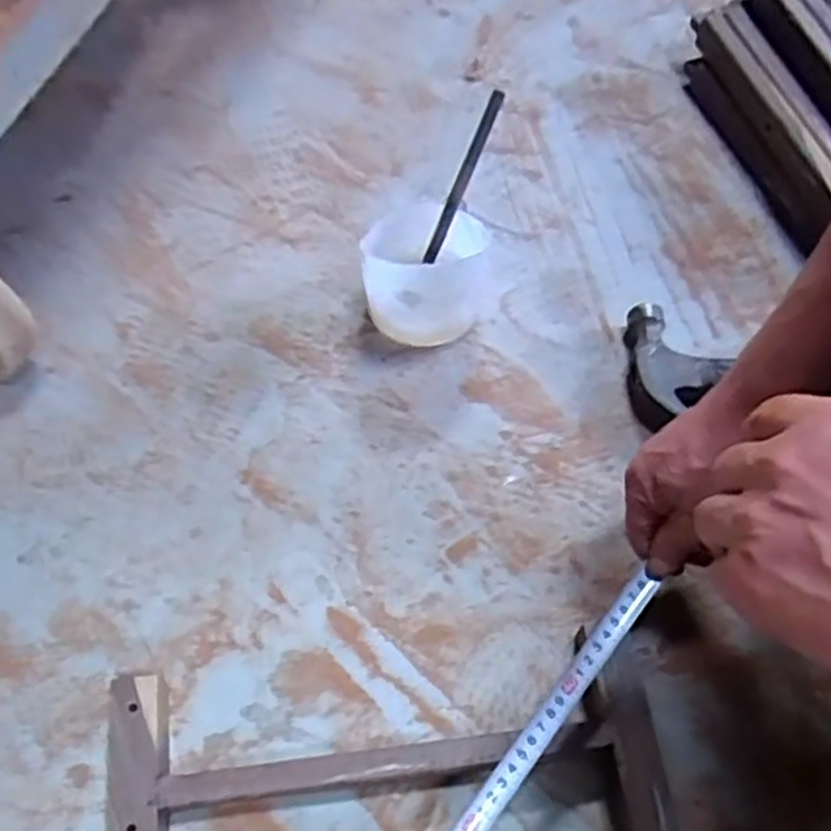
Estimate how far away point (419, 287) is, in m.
0.606
